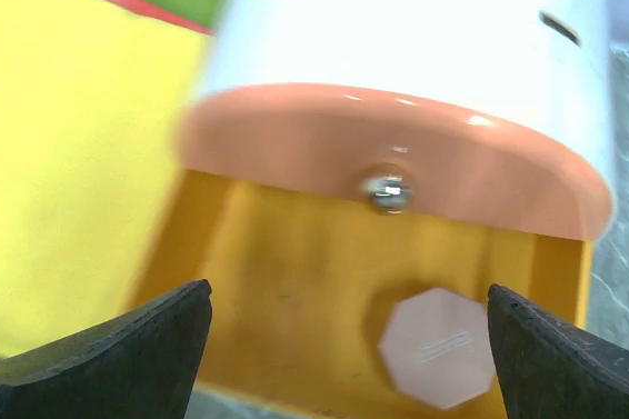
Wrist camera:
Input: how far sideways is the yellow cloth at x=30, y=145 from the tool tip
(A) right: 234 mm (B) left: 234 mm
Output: B
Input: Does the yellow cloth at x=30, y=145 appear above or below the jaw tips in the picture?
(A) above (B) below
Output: A
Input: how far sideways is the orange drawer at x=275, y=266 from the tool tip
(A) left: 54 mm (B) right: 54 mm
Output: A
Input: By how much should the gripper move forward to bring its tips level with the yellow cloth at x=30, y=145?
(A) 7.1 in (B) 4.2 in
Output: A
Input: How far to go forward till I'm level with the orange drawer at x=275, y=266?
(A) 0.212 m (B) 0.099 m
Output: B
